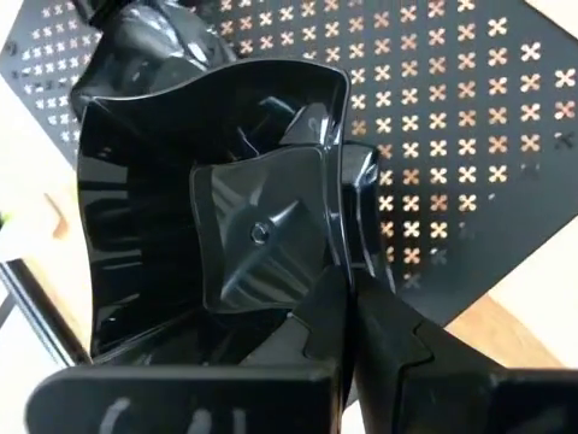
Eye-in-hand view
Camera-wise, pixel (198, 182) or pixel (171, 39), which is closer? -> Pixel (198, 182).
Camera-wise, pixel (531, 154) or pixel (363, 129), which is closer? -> Pixel (531, 154).
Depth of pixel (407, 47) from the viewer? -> 0.165 m.
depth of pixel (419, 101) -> 0.165 m.
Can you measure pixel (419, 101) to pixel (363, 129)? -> 0.027 m.
